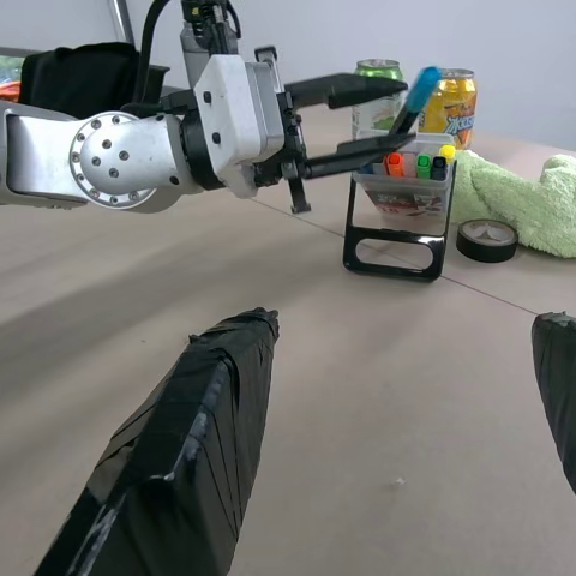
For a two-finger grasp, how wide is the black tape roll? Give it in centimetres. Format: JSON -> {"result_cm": 4.8}
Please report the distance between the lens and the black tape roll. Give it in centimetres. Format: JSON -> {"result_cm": 36.9}
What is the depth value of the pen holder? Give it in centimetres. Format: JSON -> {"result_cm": 37.3}
